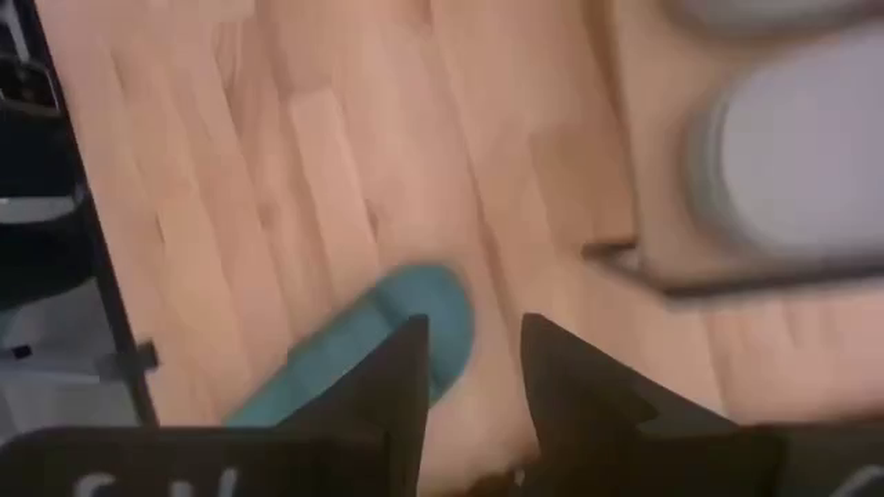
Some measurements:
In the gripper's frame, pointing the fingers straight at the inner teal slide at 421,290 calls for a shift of 2.3 cm to the left and 9.0 cm down.
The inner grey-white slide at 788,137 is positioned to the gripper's right.
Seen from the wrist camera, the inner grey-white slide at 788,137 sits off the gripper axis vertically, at 3.8 cm up.
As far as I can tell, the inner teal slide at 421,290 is 33.9 cm from the camera.
